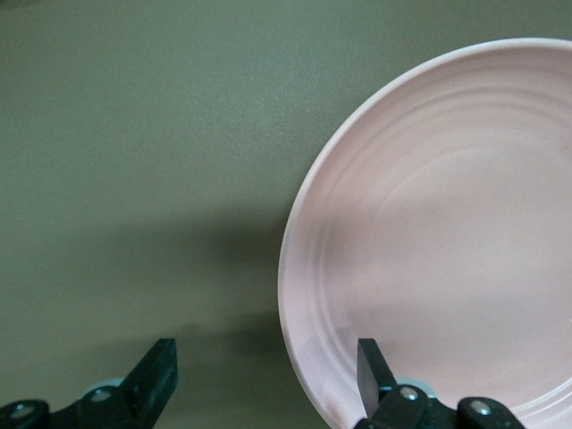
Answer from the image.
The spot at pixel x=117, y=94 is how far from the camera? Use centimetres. 15.4
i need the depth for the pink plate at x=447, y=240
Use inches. 6.5
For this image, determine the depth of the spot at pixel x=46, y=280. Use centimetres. 16.4
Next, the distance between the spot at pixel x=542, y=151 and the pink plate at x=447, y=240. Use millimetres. 60
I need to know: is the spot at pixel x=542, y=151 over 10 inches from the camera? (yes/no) no
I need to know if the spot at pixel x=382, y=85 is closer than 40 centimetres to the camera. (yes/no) yes
